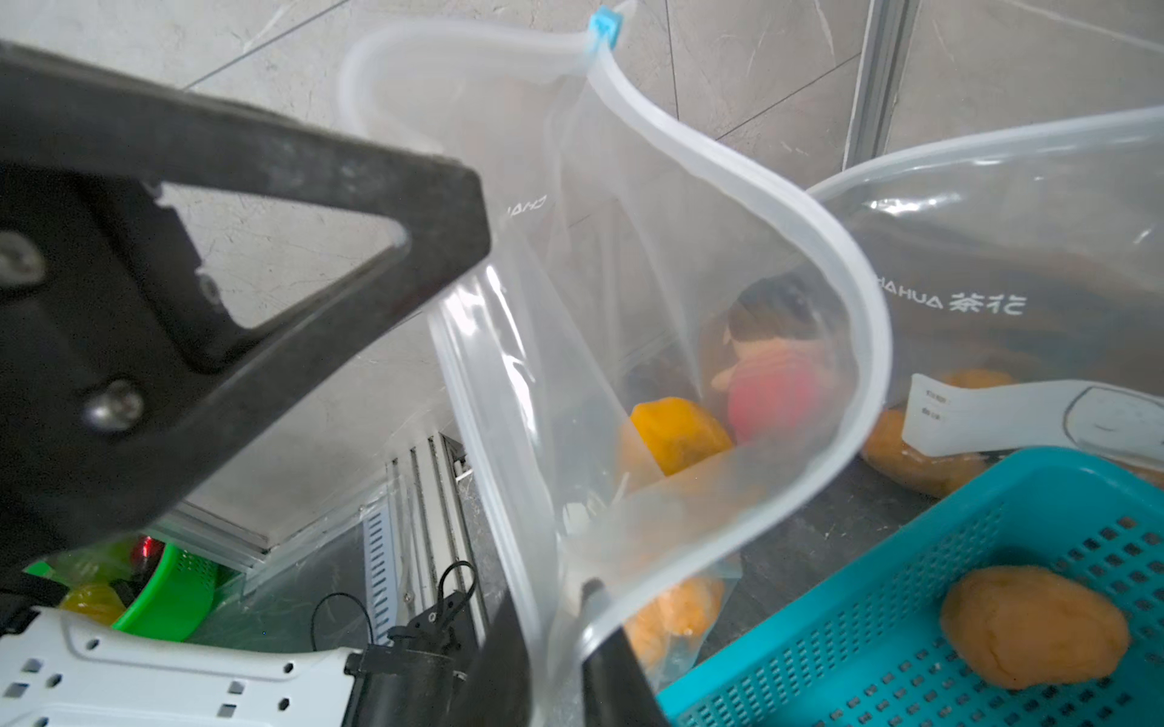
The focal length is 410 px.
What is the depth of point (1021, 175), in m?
0.170
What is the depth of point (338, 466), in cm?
56.1
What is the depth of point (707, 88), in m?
0.457
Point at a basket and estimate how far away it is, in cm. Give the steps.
Position in the image: (167, 609)
Edges: (146, 584), (201, 621)
Size in the image = sqrt((201 - 146)^2 + (621 - 584)^2) = 66 px
Actual size ≈ 8.5 cm
Depth = focal length * actual size / size in the image = 410 * 8.5 / 66 = 52.8 cm
